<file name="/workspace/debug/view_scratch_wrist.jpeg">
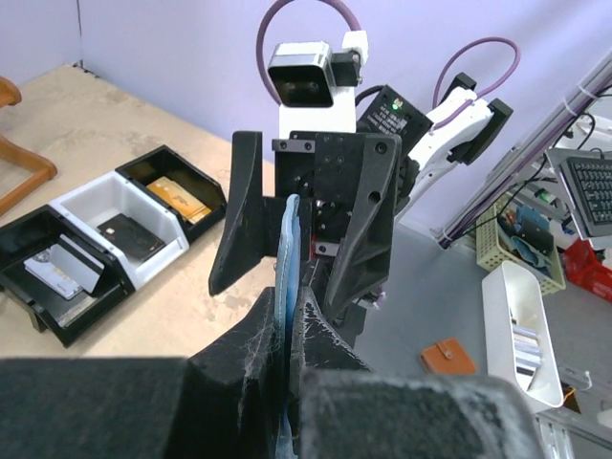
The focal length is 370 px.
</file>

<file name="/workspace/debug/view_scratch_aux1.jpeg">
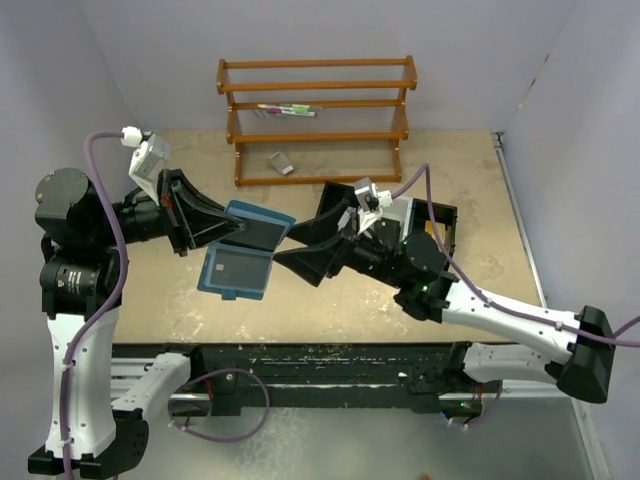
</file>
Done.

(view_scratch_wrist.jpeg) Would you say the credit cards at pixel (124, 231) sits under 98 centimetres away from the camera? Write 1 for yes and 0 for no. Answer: 1
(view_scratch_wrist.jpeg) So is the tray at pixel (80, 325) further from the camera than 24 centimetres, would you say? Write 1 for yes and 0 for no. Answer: 1
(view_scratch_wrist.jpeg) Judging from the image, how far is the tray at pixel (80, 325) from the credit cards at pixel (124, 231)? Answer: 19.5 centimetres
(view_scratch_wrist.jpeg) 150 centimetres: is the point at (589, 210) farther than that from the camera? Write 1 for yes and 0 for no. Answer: 0
